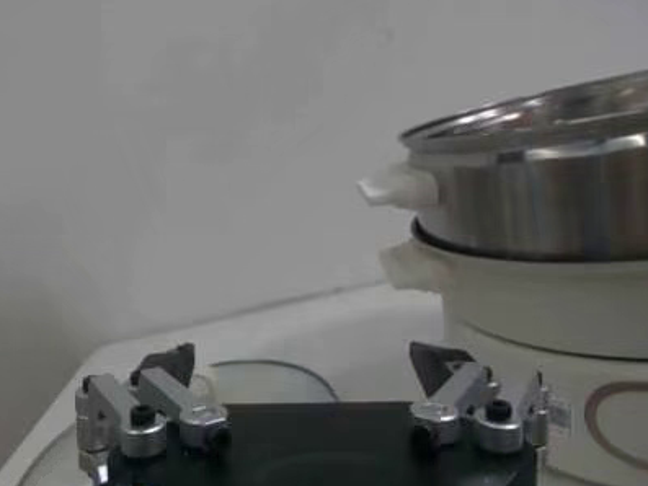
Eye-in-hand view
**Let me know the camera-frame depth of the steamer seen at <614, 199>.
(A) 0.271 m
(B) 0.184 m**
A

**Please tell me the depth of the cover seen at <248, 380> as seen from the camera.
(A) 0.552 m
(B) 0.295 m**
A

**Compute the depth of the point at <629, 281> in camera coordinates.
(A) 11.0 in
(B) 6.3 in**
A

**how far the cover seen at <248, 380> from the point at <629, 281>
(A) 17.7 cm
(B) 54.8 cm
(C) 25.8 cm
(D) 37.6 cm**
D

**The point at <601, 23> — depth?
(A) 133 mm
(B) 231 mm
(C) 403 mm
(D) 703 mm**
D

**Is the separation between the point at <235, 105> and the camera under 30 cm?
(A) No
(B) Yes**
A

